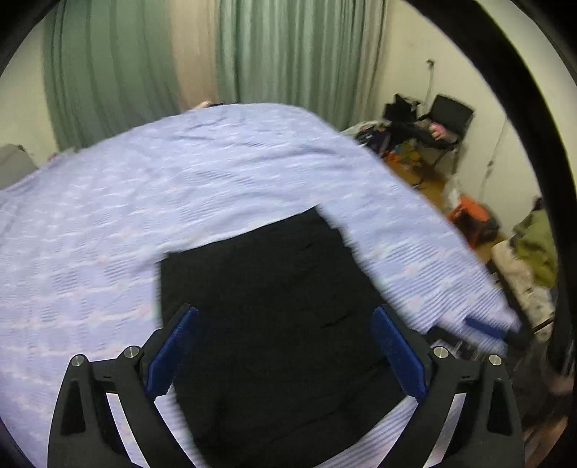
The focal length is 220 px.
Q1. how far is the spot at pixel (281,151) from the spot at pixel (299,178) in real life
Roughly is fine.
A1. About 15 centimetres apart.

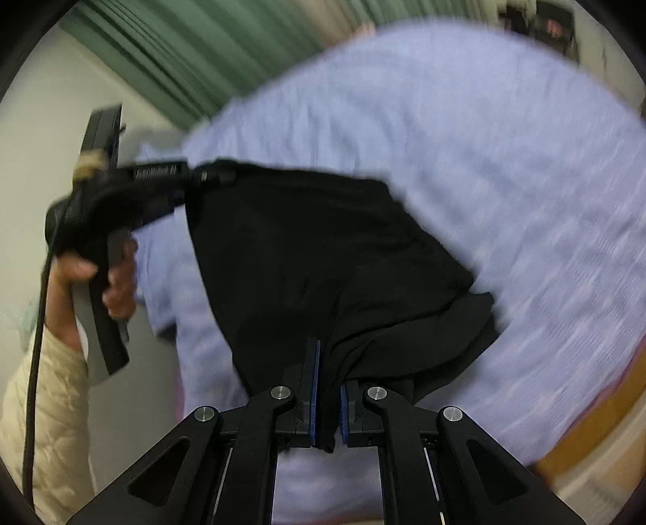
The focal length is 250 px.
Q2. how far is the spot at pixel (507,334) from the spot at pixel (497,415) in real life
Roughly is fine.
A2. About 11 centimetres apart.

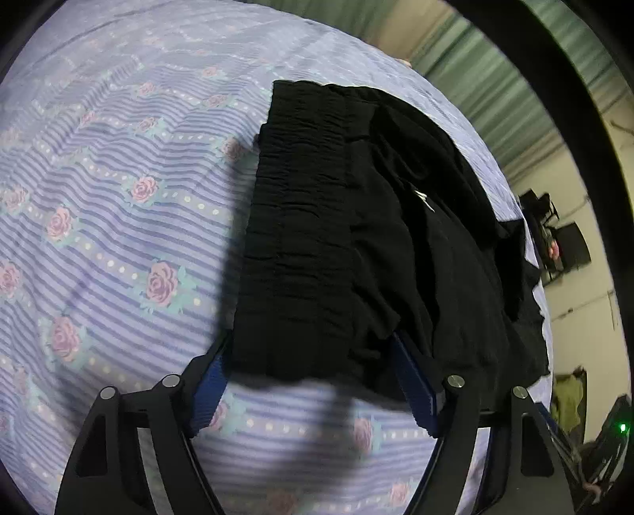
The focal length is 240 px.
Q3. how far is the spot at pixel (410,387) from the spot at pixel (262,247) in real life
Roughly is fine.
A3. About 8 centimetres apart.

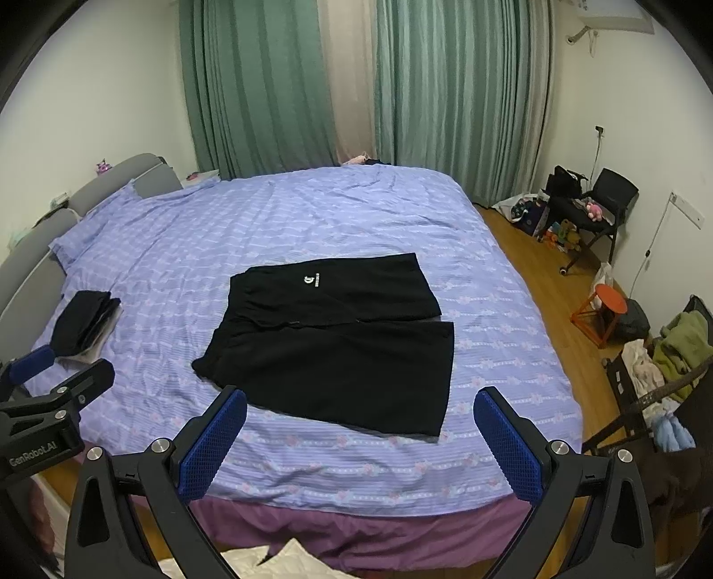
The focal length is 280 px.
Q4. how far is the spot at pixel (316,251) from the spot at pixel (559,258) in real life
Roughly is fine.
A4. About 196 centimetres apart.

